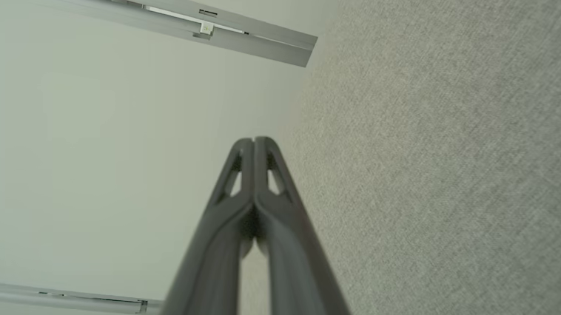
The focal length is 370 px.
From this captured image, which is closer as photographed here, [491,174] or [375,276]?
[491,174]

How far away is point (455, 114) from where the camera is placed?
0.200m

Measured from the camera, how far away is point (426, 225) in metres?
0.210

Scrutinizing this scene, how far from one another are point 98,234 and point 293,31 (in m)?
0.814

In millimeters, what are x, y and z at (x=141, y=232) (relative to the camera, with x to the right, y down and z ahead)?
(-410, 223, 1074)

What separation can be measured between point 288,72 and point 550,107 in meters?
0.666

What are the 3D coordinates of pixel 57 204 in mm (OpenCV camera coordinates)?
(-610, 132, 959)

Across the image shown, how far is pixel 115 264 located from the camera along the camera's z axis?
1156 mm

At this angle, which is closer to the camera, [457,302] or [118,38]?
[457,302]

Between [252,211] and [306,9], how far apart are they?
0.691 m

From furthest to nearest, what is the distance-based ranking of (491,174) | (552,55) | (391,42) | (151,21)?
(151,21) → (391,42) → (491,174) → (552,55)

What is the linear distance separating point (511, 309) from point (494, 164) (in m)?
0.061

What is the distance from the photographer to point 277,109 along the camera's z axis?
853mm

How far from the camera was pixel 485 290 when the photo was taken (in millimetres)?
177

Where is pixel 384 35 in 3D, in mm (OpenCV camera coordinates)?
(78, -92, 274)

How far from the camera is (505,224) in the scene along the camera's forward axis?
17.1 centimetres

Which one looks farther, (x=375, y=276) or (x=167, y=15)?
(x=167, y=15)

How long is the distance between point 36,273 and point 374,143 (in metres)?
1.282

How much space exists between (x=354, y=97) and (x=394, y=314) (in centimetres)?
15.6

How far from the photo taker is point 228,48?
73.9cm

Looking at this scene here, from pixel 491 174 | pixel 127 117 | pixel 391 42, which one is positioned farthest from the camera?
pixel 127 117

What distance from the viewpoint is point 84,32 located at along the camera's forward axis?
2.197 ft

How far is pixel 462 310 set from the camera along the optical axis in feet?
0.610
